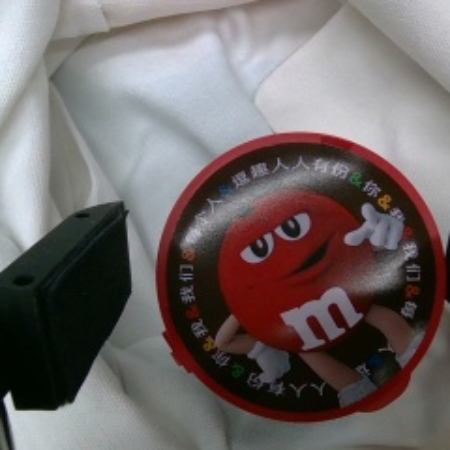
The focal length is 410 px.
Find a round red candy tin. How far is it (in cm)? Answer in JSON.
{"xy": [300, 270], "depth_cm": 8.7}
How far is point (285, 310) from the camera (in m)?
0.087
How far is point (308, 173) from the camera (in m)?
0.090
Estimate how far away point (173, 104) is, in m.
0.171
